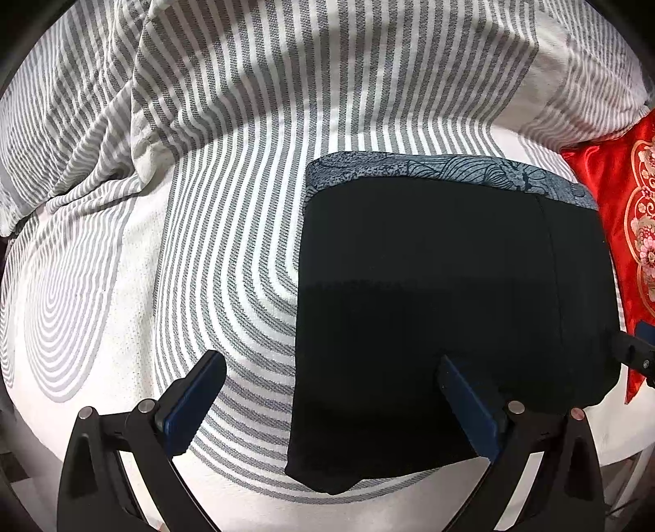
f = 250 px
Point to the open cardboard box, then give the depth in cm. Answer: No open cardboard box visible
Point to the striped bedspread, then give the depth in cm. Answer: (229, 254), 20.4 centimetres
